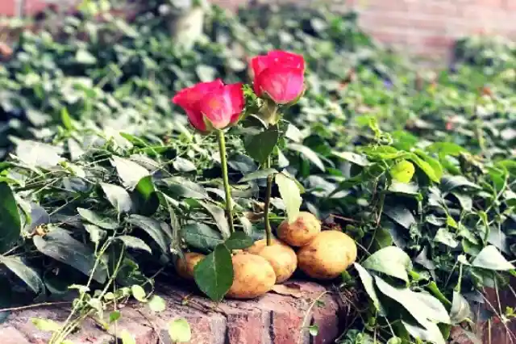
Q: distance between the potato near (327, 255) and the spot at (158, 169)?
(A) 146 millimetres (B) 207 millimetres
(B) 207 millimetres
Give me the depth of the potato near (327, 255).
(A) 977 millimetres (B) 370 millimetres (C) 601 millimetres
(A) 977 millimetres
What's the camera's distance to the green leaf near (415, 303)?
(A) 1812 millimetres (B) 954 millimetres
(B) 954 millimetres
